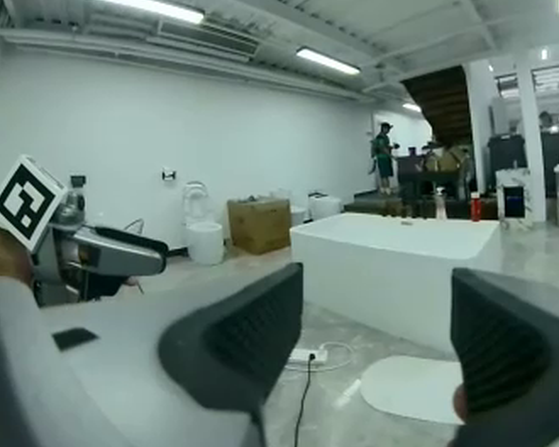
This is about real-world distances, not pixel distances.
distance from the spot at 305,364 to the spot at 254,236: 214 centimetres.
line length the spot at 207,209 to the spot at 507,127: 544 centimetres.
lens-to-spot at 507,127 distance: 334 centimetres.
depth order the spot at 305,364 vs the spot at 520,263 - farther: The spot at 520,263.
depth difference (the spot at 207,209 farther than the spot at 349,5): 146 centimetres.
the spot at 442,132 distance from lens: 441 centimetres.
line length the spot at 520,263 to the spot at 442,132: 381 centimetres.
